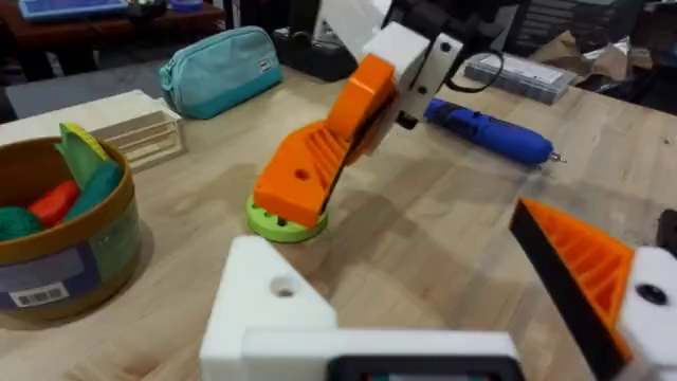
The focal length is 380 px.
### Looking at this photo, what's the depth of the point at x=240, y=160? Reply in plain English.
That's 0.510 meters.

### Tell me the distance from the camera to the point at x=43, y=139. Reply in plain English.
Roughly 0.335 meters.

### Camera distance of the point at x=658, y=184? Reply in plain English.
Its depth is about 0.544 meters.

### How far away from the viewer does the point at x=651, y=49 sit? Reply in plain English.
1.434 meters.

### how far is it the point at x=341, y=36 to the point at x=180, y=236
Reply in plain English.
0.253 meters or so.

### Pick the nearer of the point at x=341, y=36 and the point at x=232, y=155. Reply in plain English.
That would be the point at x=341, y=36.

